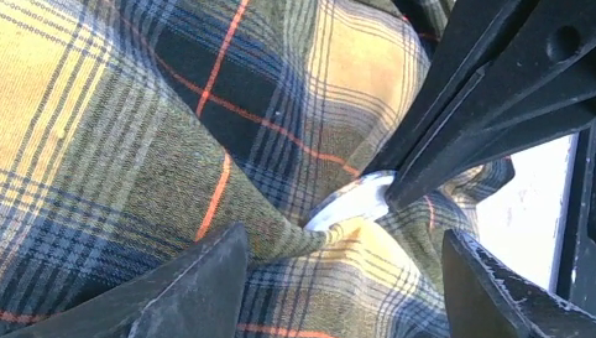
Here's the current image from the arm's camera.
Compare the spot at <21, 296> with the spot at <377, 268>: which one is closer to the camera?
the spot at <21, 296>
What's the depth of the spot at <490, 99> in this frame?
14.7 cm
What's the depth to the garment at <25, 74>?
14.2 cm
Is the spot at <10, 287> further away from the camera than the spot at <502, 259>? (yes/no)
no
Depth of the spot at <355, 120> from the viewer?
23.6 cm
is the spot at <408, 29> closer than 10 cm to the camera
(yes/no)
no
Can you estimate how far the spot at <10, 287> is from the garment at <25, 74>?
5.3 cm
